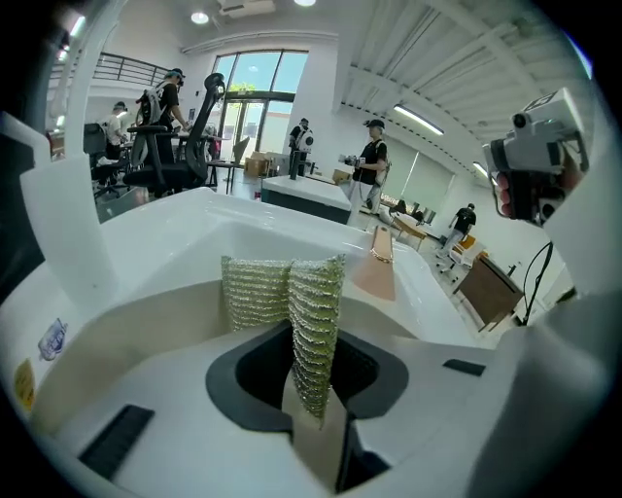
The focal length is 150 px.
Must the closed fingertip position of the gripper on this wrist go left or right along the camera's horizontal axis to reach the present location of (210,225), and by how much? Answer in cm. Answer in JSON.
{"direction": "left", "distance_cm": 14.8}

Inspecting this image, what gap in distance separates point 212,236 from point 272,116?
506.2 cm

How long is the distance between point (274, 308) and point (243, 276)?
33mm

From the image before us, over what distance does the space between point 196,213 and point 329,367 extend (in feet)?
0.83

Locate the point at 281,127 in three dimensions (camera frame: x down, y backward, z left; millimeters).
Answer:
(-3555, -3526, 767)

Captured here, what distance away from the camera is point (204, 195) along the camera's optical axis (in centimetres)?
24.0

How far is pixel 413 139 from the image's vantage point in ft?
10.29

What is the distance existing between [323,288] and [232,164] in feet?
7.02

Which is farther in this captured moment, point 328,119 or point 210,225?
point 328,119

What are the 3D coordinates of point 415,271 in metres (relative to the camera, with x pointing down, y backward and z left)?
(0.036, -0.204, -0.174)

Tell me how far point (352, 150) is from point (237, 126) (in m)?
3.59

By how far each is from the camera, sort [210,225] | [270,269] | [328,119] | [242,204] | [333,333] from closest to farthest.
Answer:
[333,333], [270,269], [210,225], [242,204], [328,119]

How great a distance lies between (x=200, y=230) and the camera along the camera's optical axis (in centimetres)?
17.3

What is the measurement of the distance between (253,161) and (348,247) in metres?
4.52

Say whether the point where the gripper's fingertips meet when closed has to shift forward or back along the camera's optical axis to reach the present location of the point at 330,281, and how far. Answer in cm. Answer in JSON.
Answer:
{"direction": "back", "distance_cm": 3.3}

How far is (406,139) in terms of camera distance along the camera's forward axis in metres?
3.18

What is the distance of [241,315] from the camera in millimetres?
104

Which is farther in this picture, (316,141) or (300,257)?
(316,141)

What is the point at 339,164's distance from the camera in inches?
152.70

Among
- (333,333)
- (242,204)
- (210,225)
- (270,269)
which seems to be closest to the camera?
(333,333)

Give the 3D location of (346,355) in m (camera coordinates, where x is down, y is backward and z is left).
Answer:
(0.058, -0.069, -0.021)

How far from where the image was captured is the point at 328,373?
7.7 centimetres

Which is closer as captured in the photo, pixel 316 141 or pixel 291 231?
pixel 291 231

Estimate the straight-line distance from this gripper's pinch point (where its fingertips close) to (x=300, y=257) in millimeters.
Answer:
119

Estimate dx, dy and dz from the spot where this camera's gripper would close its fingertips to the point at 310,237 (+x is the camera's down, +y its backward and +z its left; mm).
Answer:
(-72, -119, 4)

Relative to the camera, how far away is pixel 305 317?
0.08 metres

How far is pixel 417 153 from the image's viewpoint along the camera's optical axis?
3318 mm
